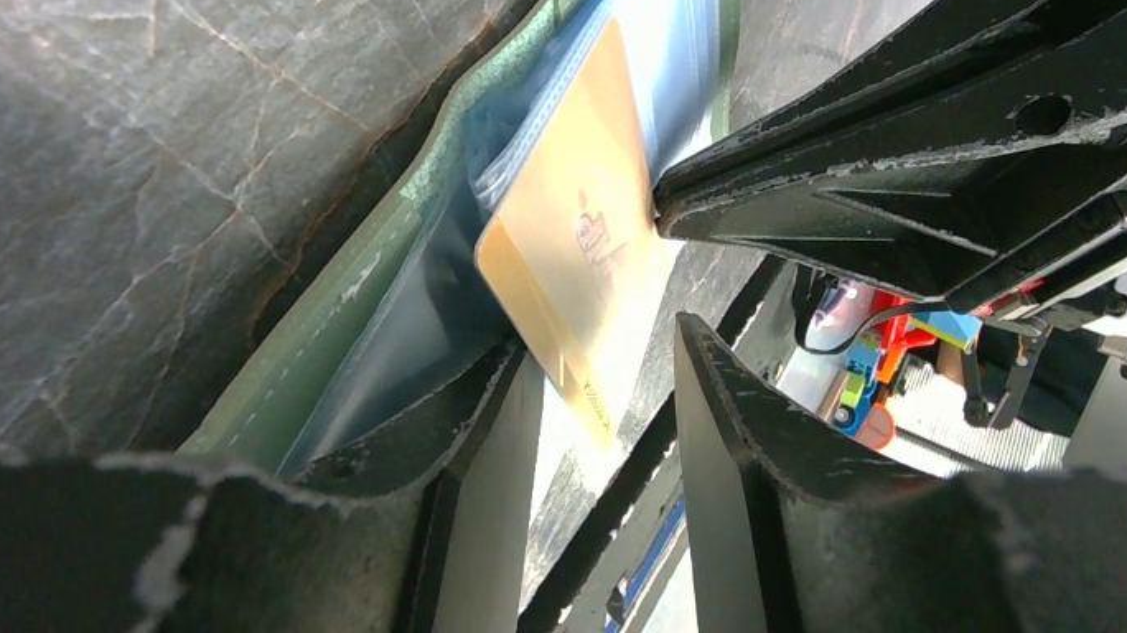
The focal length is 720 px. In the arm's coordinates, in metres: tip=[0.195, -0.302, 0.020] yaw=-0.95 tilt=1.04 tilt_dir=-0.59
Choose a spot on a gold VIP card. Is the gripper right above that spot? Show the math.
Gold VIP card: at (572, 257)
Going straight down, the gripper lands at: (591, 322)
Offset right in the picture ≈ -0.007 m
Offset up in the picture ≈ 0.021 m
Picture right, in the arm's axes = (cos(yaw), sin(yaw)) = (cos(-0.95), sin(-0.95)) = (0.582, -0.813)
Picture up, in the arm's axes = (-sin(yaw), cos(yaw)) = (0.813, 0.582)
Move = offset right × picture right + offset up × picture up = -0.007 × (0.582, -0.813) + 0.021 × (0.813, 0.582) = (0.013, 0.018) m
New position = tip + move = (0.195, -0.302) + (0.013, 0.018) = (0.208, -0.284) m
Distance to move = √(0.013² + 0.018²) = 0.022 m
Lined up (within 0.02 m)? 0.022 ≥ 0.02, so no
